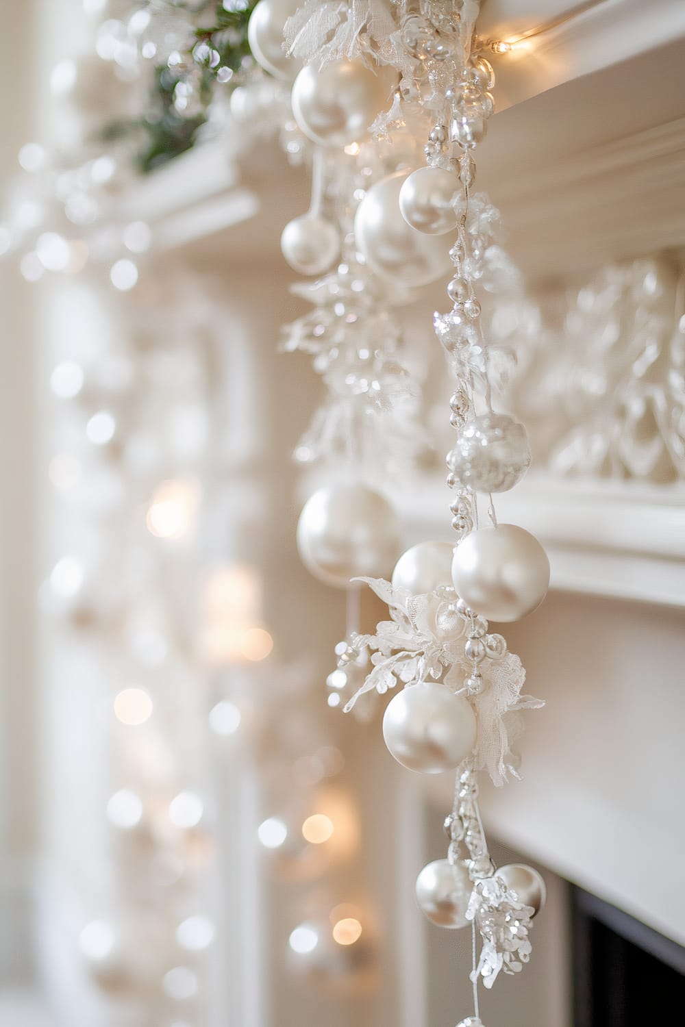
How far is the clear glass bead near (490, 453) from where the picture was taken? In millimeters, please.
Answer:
It's 678 mm away.
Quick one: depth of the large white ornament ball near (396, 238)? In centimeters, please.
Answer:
Somewhere near 74.7 cm.
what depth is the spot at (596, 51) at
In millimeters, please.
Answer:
Approximately 682 mm.
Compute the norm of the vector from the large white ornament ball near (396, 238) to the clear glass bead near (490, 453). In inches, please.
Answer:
Just about 5.6 in.
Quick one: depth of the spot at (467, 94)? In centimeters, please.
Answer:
Maybe 70.3 cm.
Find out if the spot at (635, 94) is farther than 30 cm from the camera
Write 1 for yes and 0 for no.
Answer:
1
